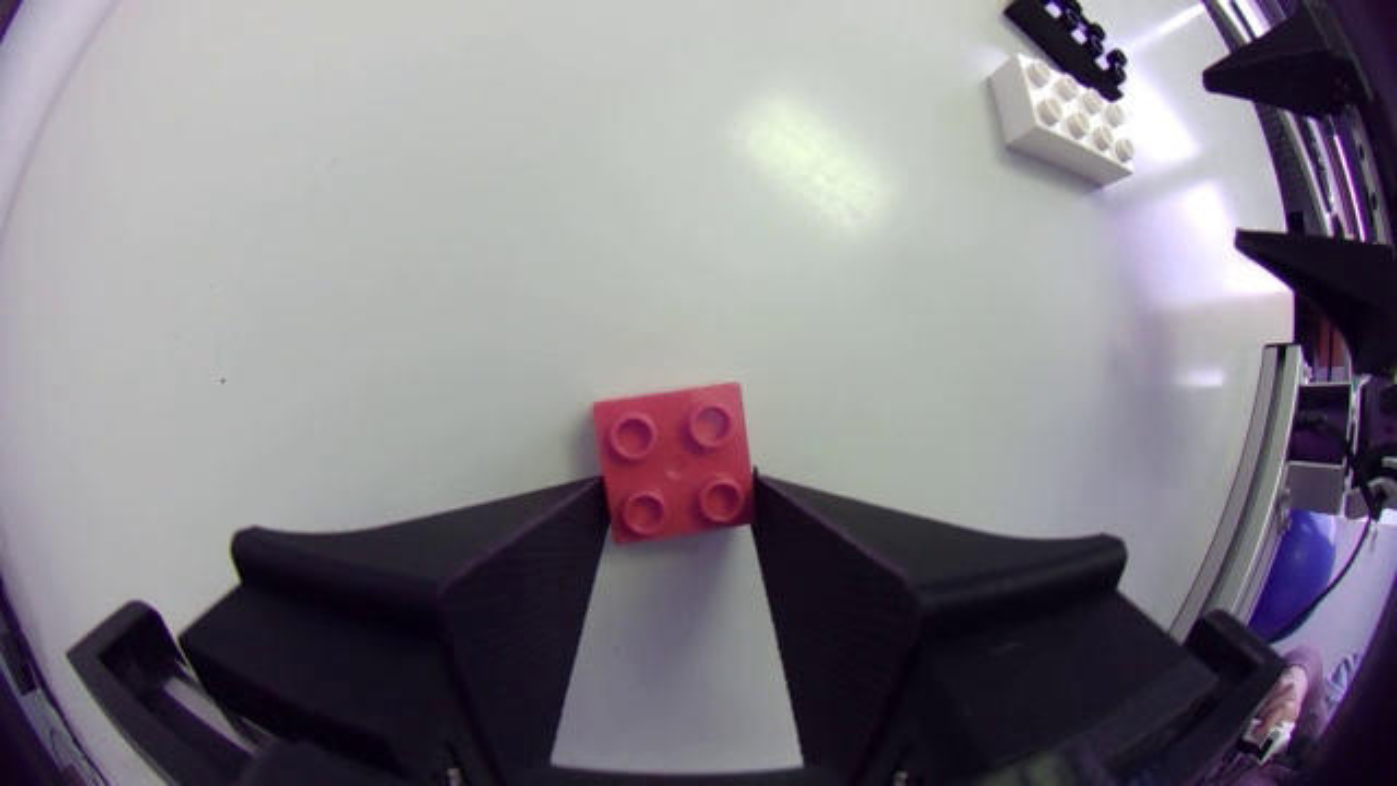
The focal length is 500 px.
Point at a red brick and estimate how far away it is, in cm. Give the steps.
Location: (679, 463)
Opposite edges: (601, 475), (750, 452)
Apparent size = sqrt((750 - 601)^2 + (475 - 452)^2) = 151 px
True size ≈ 3.0 cm
Depth = focal length * true size / apparent size = 500 * 3.0 / 151 = 9.9 cm
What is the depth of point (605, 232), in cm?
12.2
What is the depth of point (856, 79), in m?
0.129
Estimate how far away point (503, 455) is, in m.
0.118
